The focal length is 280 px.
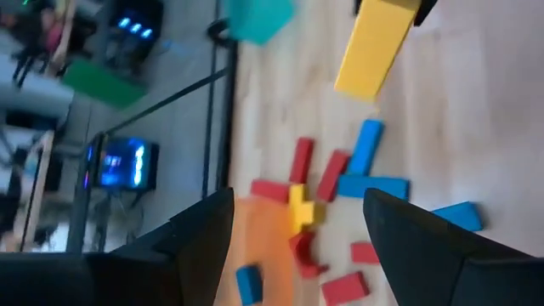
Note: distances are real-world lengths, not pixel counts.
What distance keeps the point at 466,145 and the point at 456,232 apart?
29.7cm

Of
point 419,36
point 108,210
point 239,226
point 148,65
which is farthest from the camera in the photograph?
point 148,65

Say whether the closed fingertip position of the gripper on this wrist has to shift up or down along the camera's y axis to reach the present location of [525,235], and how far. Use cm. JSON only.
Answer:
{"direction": "down", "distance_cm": 5.8}

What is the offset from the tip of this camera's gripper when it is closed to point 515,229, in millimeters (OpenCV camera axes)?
(229, 54, 160)

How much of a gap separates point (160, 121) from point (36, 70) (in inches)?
60.99

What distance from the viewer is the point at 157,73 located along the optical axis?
3.199 metres

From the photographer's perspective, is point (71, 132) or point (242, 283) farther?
point (71, 132)

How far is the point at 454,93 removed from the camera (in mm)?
330

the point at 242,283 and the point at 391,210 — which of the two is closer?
the point at 391,210

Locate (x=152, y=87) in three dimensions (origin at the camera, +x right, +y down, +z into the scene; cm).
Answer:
(-143.9, -81.1, 323.3)

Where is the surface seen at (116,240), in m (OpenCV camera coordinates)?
(-1.660, 0.884, 2.859)

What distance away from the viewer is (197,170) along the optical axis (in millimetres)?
2245

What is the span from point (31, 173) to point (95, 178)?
2.902 ft

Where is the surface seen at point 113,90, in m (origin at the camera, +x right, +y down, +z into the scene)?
(-1.901, -0.771, 3.224)

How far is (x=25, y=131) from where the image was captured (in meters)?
3.391

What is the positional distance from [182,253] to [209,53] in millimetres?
2663

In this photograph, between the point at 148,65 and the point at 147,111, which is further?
the point at 148,65

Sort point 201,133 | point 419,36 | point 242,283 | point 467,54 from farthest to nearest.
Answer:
point 201,133
point 242,283
point 419,36
point 467,54

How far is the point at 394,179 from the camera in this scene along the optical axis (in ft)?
1.126

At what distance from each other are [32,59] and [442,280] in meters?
4.078

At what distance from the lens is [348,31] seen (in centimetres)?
45.1

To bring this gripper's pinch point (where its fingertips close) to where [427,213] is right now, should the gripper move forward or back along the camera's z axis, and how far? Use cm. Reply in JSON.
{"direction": "back", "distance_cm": 2.6}

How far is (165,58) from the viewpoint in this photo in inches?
124.23

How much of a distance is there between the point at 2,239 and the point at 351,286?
10.536ft

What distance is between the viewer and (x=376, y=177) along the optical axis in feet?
1.188

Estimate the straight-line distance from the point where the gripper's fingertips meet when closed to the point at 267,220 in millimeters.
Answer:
383

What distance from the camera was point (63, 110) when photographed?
12.036ft
